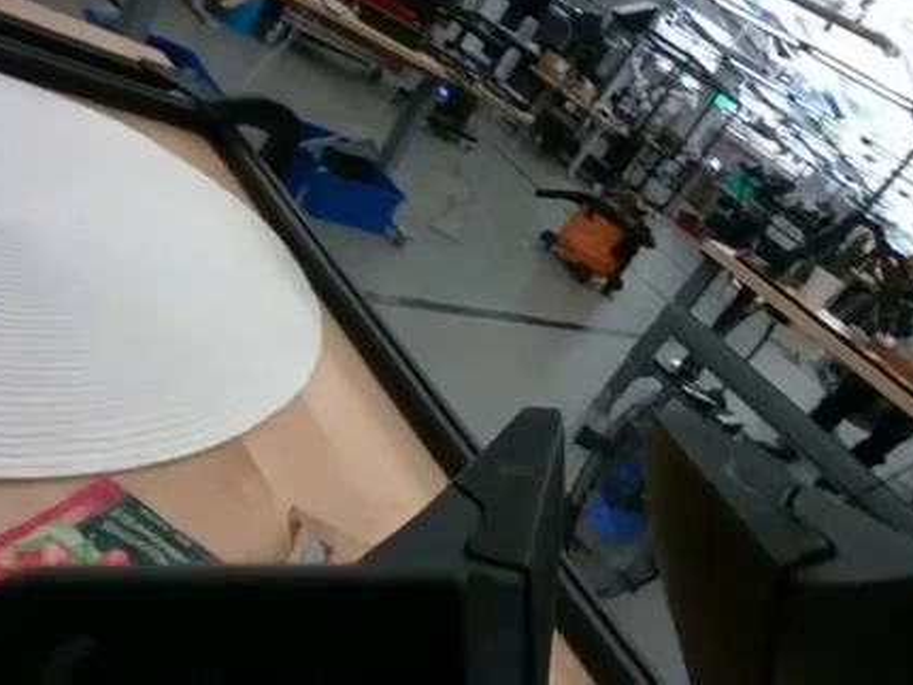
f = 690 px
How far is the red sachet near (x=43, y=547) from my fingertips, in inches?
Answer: 8.8 in
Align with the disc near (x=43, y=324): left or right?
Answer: Left
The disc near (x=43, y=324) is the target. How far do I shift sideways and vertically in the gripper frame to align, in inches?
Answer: Left: 9.3 in and down: 2.4 in
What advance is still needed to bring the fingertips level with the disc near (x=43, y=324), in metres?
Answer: 0.193 m
